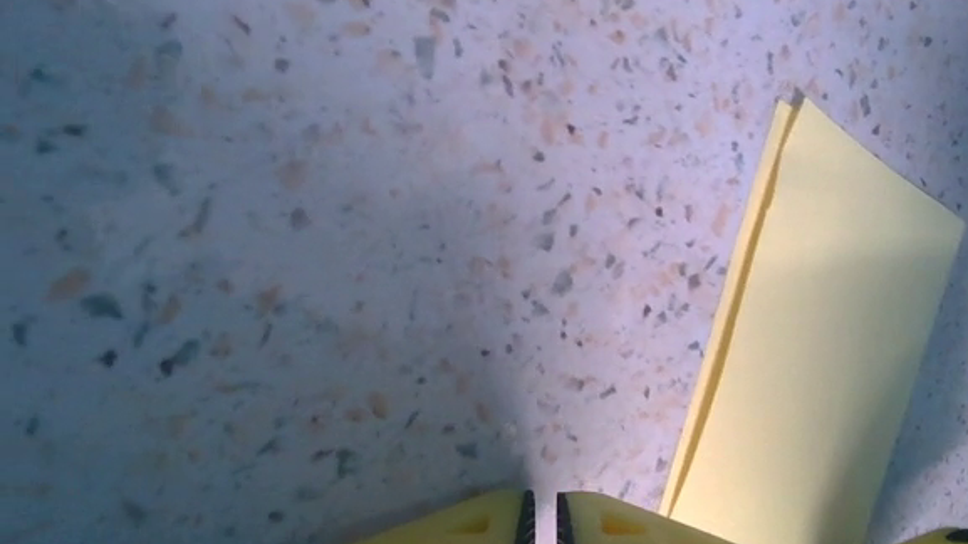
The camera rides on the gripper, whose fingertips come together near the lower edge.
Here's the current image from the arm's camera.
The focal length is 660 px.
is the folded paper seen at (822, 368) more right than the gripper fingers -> Yes
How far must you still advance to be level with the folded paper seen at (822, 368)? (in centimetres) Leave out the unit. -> 5.4
